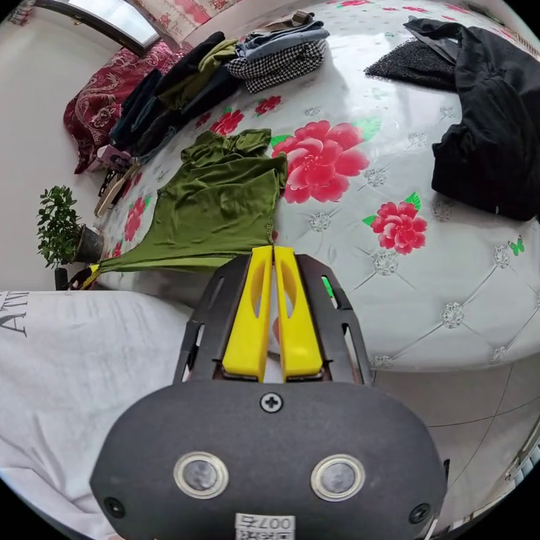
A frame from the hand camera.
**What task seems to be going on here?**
Someone seems to be folding and sorting clothes.

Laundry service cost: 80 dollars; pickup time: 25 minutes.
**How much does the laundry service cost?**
80 dollars

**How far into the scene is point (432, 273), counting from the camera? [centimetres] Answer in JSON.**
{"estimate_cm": 20.3}

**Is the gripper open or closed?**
The gripper looks closed or nearly closed.

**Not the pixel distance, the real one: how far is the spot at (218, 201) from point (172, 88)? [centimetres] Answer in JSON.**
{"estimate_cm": 54.1}

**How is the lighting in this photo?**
Bright, with glare on the shiny cover.

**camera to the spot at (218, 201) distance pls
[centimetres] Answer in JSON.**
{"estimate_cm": 39.1}

